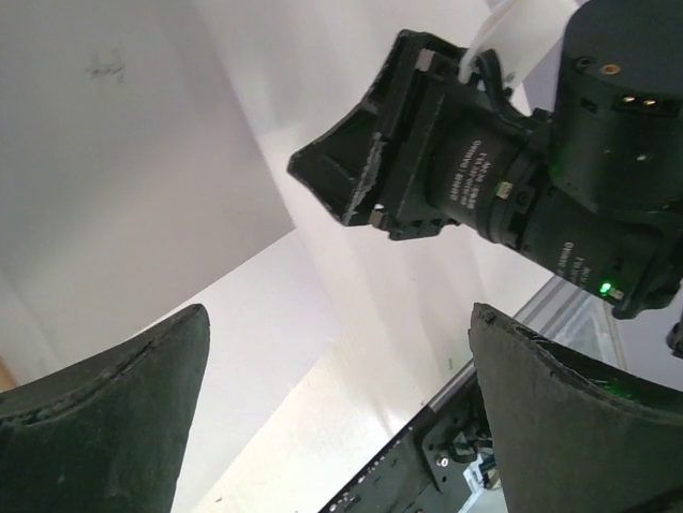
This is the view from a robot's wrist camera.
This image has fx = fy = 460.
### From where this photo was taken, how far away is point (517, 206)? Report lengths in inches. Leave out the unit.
7.9

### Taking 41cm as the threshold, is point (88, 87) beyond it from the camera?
no

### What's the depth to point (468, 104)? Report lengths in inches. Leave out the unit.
8.6

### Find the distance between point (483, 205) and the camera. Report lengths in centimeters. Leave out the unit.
21.1

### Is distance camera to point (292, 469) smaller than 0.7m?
yes

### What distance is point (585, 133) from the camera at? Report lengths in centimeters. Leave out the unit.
14.1

